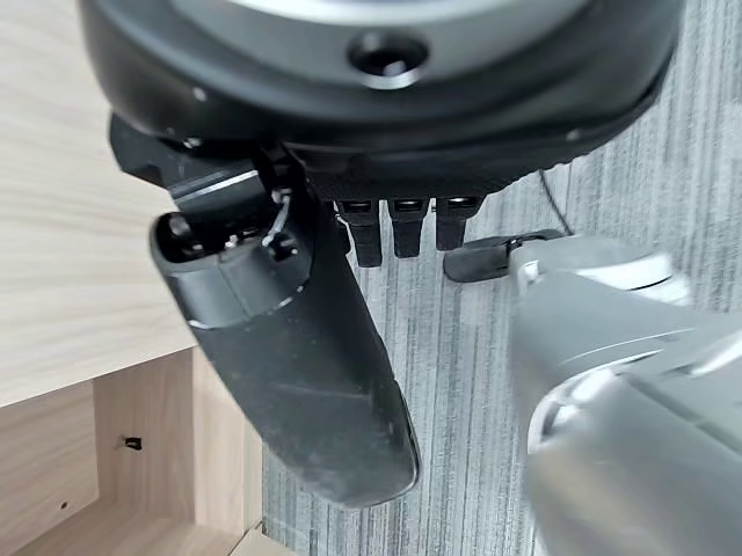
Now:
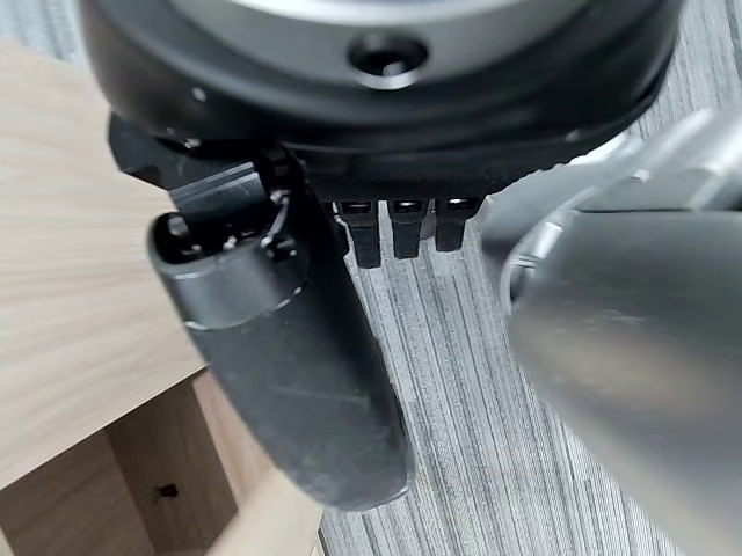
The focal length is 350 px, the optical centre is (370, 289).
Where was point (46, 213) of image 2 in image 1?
hidden
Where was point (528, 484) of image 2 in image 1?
[482, 549]
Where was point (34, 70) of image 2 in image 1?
out of view
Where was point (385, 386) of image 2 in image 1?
on the gripper
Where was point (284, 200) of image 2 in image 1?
on the gripper
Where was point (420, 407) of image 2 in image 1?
hidden
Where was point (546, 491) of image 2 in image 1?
out of view
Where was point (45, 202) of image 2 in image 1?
hidden
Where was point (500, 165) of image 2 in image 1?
on the gripper
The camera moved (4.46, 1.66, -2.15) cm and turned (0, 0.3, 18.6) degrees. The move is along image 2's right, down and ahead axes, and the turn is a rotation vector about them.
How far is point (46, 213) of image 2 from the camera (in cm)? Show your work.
Match in image 1: hidden, so can't triangulate
Estimated depth: about 31.3 cm
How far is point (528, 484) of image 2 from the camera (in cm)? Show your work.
Match in image 1: (482, 549)
Lens distortion: small
Corrected for the turn = (482, 549) rotated by (0, -0.3, -18.6) degrees = (557, 500)
Parallax in x = 557 - 528 = 29 px
Pixels from centre = 557 - 370 = 187 px
Depth = (focal length * move right - pixels from centre * move ahead) / parallax = (350 * 4.46 - 187 * (-2.15)) / 29 = (1561 - (-402.05)) / 29 = 1963.05 / 29 = 67.7 cm
